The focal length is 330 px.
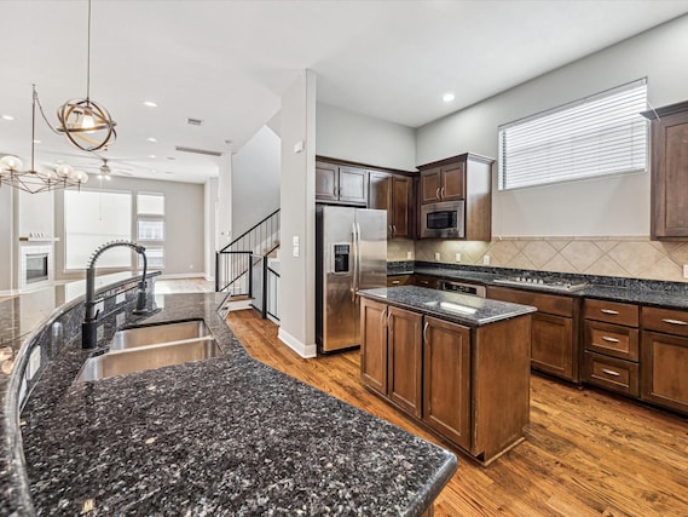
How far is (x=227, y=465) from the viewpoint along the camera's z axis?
0.61m

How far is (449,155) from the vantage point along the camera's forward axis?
4885 millimetres

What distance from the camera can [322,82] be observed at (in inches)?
159

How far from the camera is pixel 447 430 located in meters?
2.06

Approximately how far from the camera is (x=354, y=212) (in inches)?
158

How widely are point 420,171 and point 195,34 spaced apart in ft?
10.4

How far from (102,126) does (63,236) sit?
8.56 m

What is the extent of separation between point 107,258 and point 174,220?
214 centimetres

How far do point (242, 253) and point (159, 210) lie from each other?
16.9ft

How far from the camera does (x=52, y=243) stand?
8950 mm

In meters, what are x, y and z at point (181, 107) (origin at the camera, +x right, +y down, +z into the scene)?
(-2.32, -2.18, 4.88)

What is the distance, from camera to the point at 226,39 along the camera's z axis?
3217mm

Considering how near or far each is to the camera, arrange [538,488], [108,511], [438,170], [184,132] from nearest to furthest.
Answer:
1. [108,511]
2. [538,488]
3. [438,170]
4. [184,132]

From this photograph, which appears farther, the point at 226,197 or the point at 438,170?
the point at 226,197

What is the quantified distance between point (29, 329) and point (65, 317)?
14.5 inches

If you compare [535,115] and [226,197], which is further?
[226,197]

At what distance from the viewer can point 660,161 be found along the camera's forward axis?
259cm

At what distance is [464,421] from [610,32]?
364 centimetres

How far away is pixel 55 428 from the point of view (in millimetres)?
749

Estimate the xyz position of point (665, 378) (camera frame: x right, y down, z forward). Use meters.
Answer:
(2.42, 0.90, 2.37)

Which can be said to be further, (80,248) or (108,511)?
(80,248)

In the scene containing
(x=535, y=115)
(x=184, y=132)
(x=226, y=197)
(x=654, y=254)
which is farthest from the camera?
(x=226, y=197)

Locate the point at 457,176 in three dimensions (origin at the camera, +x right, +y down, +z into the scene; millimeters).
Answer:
(1491, -1069, 4225)
